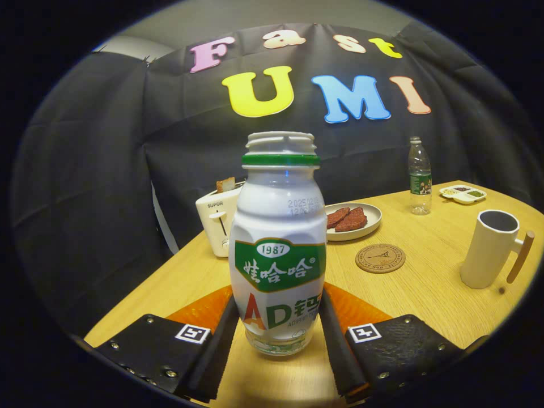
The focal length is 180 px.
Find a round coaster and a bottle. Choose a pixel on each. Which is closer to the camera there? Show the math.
Round coaster: at (379, 258), depth ≈ 27.0 cm
Bottle: at (276, 258), depth ≈ 8.0 cm
Compare the depths: 8.0 < 27.0
Closer to the camera: bottle
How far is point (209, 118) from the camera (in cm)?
64.8
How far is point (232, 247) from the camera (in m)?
0.091
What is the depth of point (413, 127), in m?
0.638
